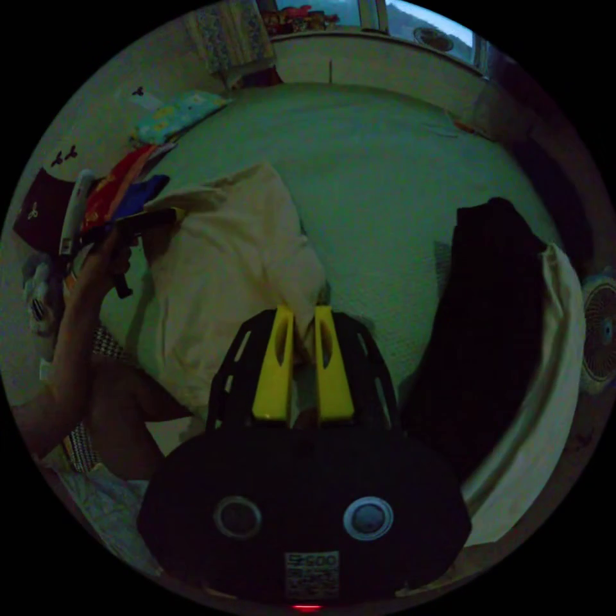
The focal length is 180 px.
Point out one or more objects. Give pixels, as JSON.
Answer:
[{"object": "dark garment", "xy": [487, 321]}]

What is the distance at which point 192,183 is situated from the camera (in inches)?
19.79

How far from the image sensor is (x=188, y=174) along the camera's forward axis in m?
0.536
